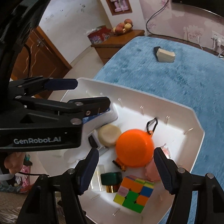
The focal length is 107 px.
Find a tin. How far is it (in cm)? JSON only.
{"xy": [109, 135], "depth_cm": 22.9}
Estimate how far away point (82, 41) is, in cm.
157.8
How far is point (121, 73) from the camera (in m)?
0.329
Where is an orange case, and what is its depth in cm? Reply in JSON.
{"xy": [134, 148], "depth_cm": 18.6}
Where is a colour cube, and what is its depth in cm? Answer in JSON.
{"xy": [134, 193], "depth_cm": 14.7}
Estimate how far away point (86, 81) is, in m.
0.246
